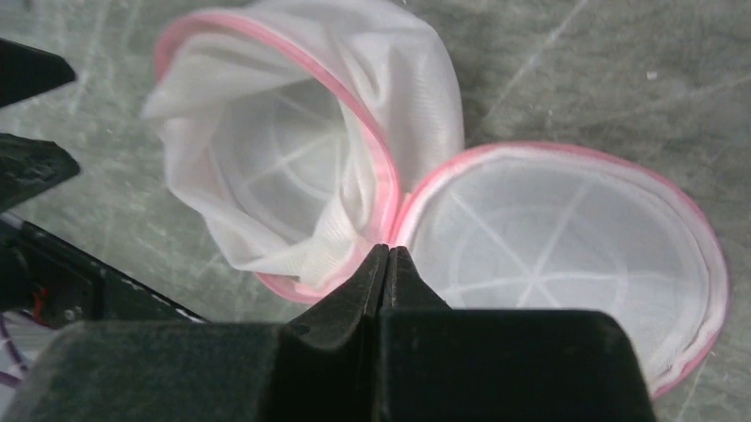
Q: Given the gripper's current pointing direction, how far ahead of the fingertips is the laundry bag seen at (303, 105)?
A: 122 mm
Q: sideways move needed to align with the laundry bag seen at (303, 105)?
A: left 57 mm
